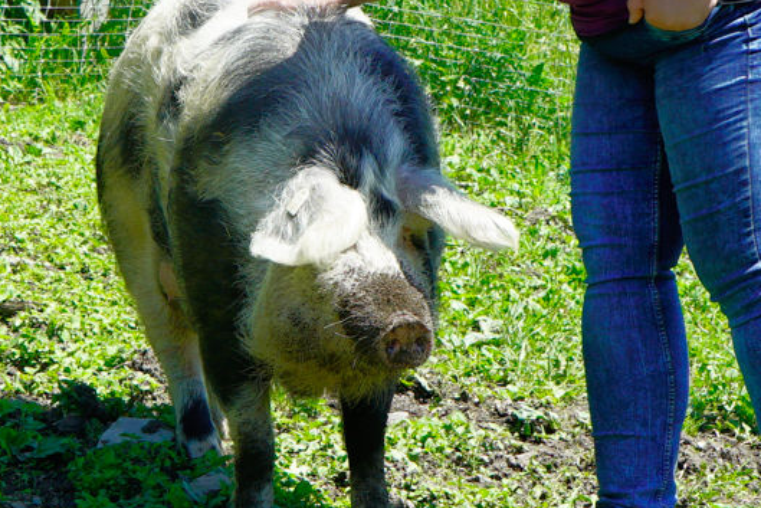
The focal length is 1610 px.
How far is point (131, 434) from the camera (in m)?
4.34
